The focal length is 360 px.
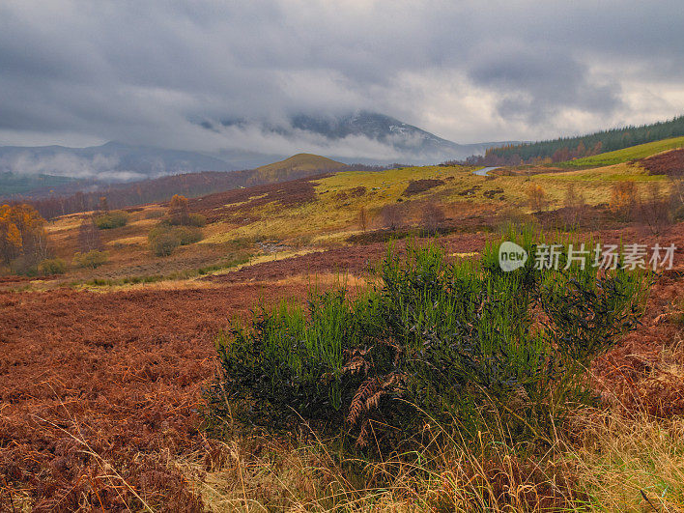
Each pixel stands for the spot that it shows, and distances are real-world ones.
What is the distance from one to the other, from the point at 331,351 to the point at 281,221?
7413 cm

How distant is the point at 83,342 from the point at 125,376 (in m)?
3.17

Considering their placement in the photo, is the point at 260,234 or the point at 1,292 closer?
the point at 1,292

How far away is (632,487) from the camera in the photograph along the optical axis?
2.06m

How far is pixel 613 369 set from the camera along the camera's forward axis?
12.2 ft

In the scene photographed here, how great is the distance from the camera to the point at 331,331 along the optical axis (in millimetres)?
3188

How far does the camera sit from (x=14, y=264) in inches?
2051

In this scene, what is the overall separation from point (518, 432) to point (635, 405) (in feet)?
3.73

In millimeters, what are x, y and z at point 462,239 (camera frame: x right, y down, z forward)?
(10373, -1508, 31425)

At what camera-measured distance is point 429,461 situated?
8.75 feet

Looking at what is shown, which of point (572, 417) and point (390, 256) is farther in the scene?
point (390, 256)

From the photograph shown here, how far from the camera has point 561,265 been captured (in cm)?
417

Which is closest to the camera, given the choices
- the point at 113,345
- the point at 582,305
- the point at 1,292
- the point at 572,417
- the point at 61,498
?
the point at 61,498

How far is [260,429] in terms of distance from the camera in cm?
316

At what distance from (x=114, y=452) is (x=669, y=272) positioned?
32.4 feet

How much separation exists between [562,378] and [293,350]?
226 cm

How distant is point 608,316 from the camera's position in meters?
3.38

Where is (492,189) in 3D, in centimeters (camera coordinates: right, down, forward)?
(2986, -1332, 7262)

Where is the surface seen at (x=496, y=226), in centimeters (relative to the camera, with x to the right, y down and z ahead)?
(1426, -278, 3381)

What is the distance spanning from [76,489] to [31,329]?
8.96m

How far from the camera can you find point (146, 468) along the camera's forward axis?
2.63m

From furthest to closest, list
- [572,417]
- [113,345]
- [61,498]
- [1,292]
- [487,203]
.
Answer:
[487,203] → [1,292] → [113,345] → [572,417] → [61,498]

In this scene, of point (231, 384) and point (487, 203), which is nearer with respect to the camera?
point (231, 384)
